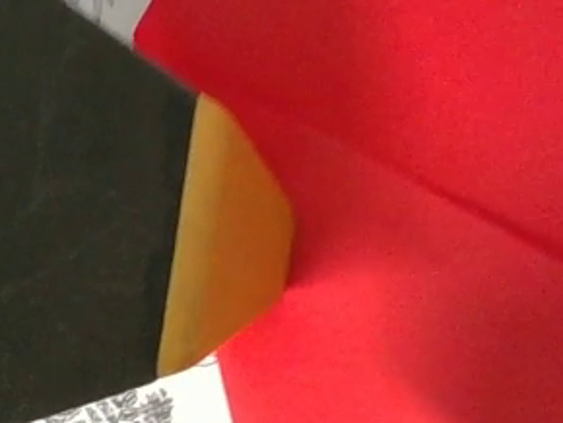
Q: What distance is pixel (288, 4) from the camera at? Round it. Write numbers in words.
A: Thirteen centimetres
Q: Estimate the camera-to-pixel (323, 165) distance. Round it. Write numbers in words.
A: Thirteen centimetres
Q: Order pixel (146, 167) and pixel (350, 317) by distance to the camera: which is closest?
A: Pixel (146, 167)
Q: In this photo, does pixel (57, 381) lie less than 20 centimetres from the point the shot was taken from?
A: Yes
